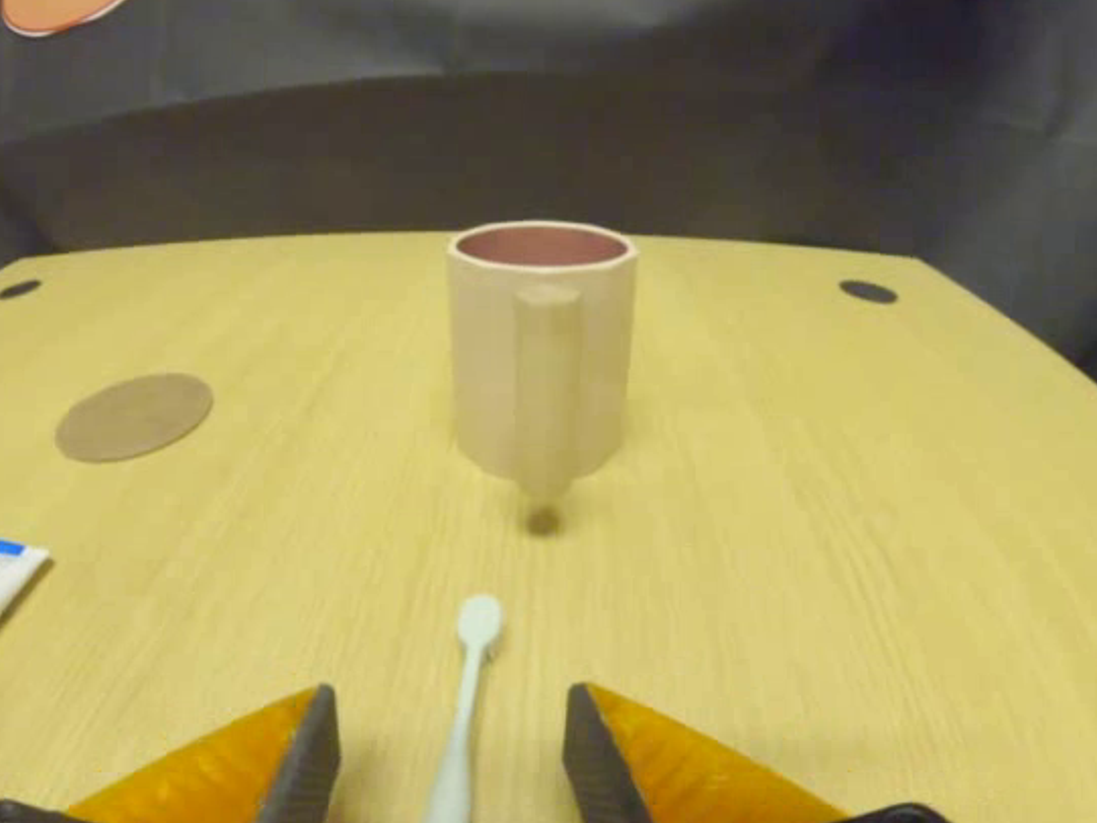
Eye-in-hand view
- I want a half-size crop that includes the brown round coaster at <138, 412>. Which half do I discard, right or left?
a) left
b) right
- b
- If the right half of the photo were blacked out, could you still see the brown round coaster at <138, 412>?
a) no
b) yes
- b
